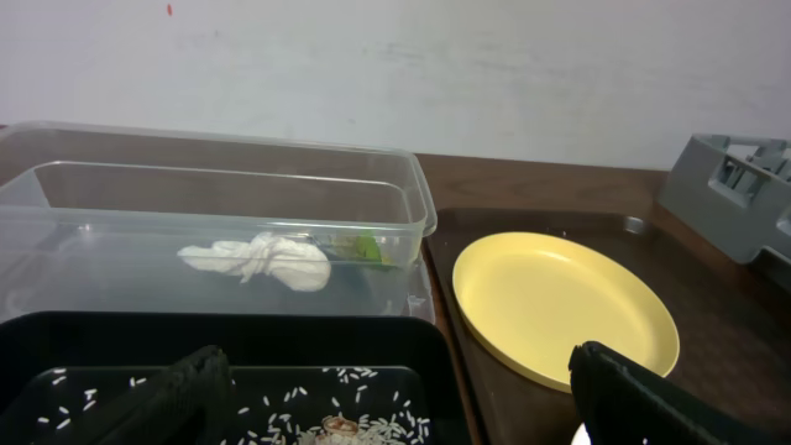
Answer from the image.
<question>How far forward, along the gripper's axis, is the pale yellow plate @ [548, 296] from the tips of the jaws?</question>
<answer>~0.229 meters.</answer>
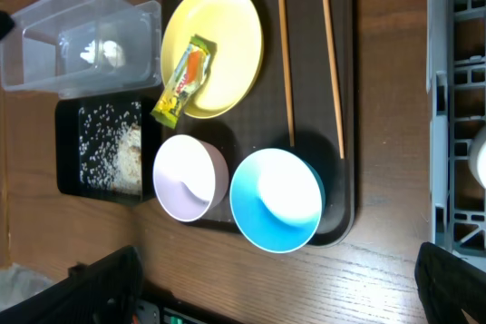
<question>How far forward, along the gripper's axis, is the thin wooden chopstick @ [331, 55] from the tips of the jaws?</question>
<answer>~0.286 meters.</answer>
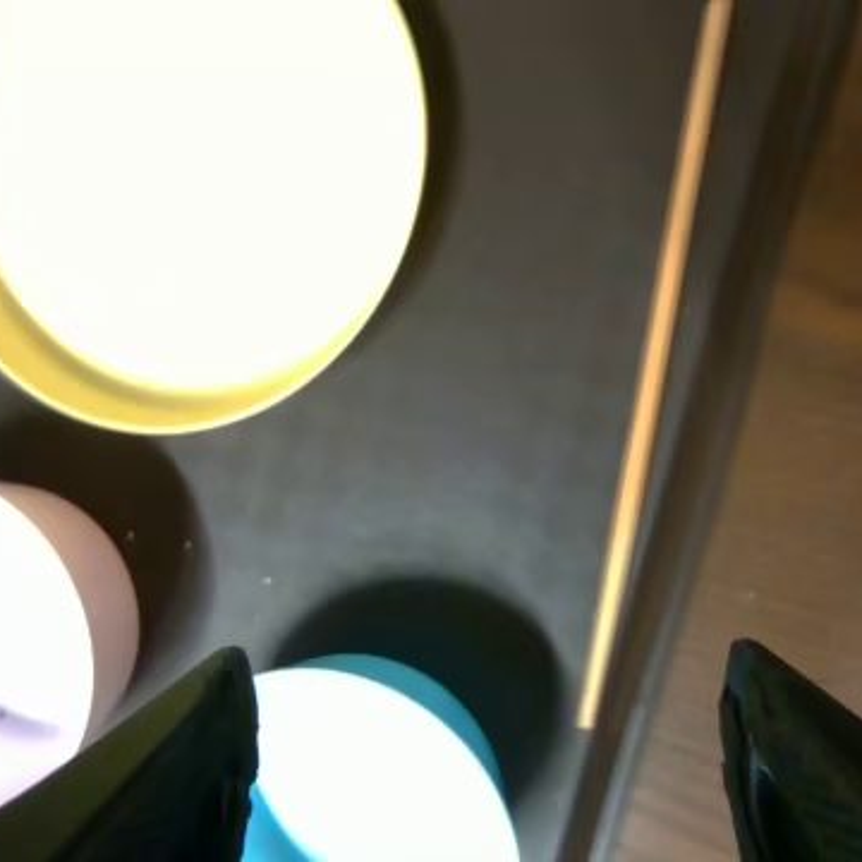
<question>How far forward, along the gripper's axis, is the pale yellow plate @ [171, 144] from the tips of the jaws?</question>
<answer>~0.212 meters.</answer>
